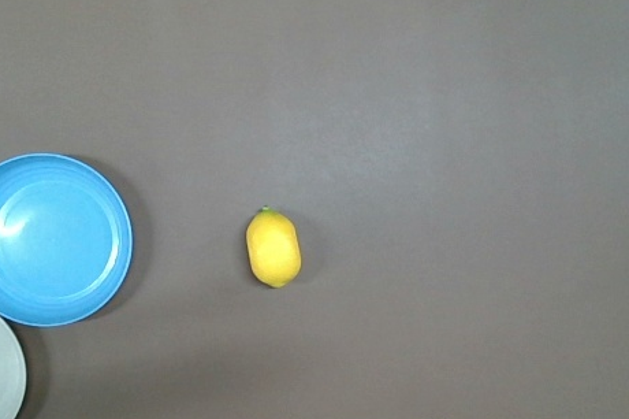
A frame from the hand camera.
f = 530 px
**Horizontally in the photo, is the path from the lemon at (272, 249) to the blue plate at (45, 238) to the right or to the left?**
Left

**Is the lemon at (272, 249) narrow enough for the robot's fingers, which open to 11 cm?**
Yes

